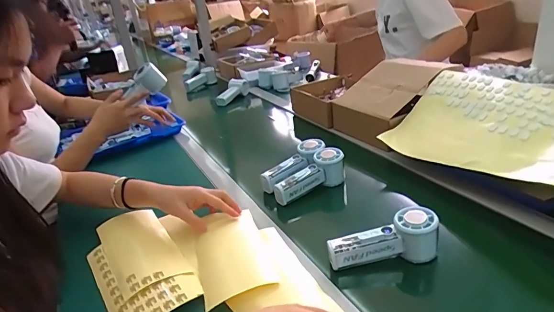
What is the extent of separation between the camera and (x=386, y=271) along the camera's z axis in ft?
1.782

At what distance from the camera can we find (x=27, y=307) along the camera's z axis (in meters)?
0.435

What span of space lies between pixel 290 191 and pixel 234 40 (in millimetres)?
1290

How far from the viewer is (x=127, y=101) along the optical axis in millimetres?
888

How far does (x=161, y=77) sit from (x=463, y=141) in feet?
2.151

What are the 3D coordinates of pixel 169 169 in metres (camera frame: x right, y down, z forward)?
(-0.284, 0.035, 0.997)

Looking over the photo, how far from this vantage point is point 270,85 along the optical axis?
4.523 ft

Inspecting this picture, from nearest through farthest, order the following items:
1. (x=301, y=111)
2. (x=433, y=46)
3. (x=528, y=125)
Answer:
(x=528, y=125) → (x=301, y=111) → (x=433, y=46)

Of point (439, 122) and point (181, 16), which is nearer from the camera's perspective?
point (439, 122)

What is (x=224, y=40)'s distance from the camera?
1.810 meters

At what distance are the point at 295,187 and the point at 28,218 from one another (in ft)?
1.385

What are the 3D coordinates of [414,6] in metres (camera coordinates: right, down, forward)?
(0.496, -0.541, 1.372)

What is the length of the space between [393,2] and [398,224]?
1.151m

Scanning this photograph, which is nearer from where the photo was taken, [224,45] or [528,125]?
[528,125]

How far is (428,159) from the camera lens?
65.4cm

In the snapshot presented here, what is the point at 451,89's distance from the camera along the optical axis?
0.774m

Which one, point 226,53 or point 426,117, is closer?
point 426,117

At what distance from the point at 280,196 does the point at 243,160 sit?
97.7 cm

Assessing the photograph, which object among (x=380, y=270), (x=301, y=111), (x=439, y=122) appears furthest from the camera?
(x=301, y=111)

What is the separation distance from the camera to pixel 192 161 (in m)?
0.994

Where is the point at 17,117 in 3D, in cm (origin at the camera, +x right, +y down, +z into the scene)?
(-29.0, -4.2, 42.3)

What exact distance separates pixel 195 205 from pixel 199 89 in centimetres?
96.1

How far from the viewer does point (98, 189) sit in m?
0.680
